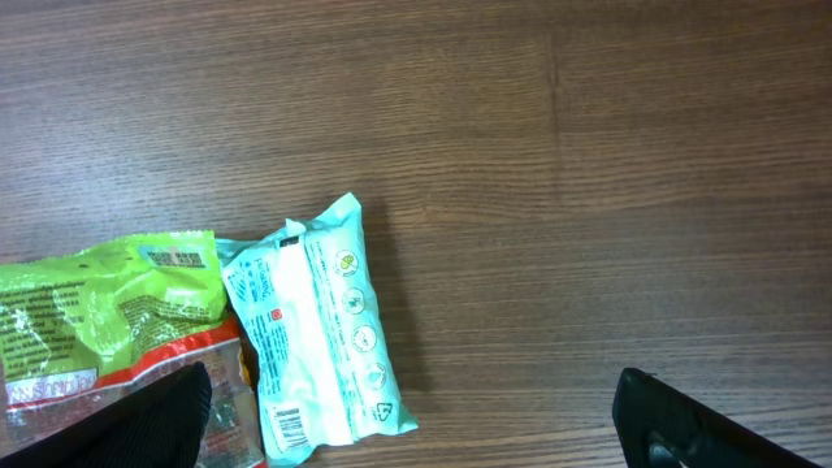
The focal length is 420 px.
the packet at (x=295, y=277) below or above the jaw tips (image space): Above
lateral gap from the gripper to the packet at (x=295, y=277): Left 58 mm
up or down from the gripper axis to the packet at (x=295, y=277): Down
